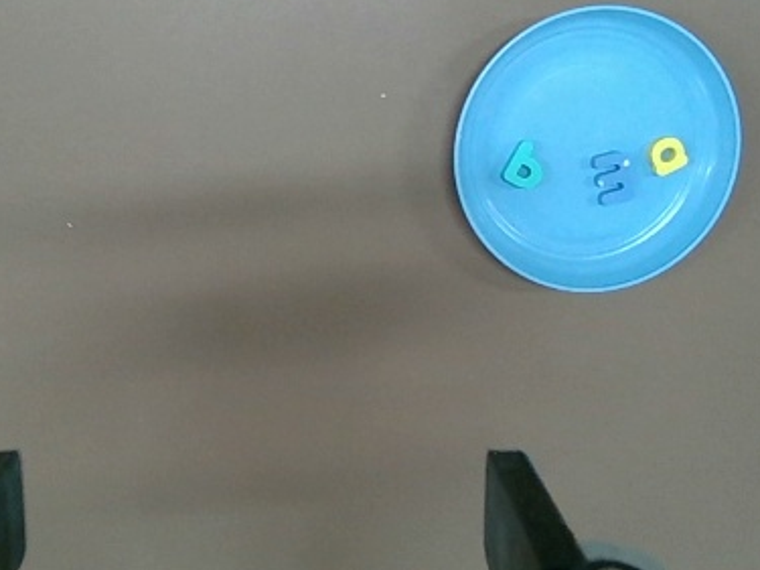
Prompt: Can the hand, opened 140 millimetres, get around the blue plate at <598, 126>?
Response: No

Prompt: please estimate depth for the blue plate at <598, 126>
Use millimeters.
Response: Looking through the camera, the blue plate at <598, 126> is about 548 millimetres away.

